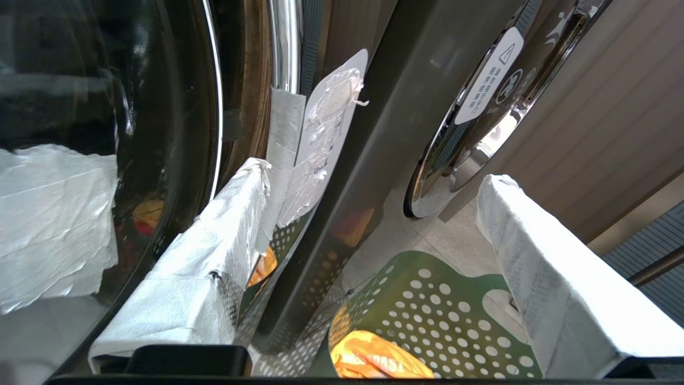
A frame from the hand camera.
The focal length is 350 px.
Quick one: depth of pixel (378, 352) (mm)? 608 mm
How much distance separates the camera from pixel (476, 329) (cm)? 53.1 cm
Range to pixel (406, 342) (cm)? 61.2 cm
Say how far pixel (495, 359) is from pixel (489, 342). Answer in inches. 1.1 in
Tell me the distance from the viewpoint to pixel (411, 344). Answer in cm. 60.9 cm
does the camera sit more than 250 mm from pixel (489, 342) yes
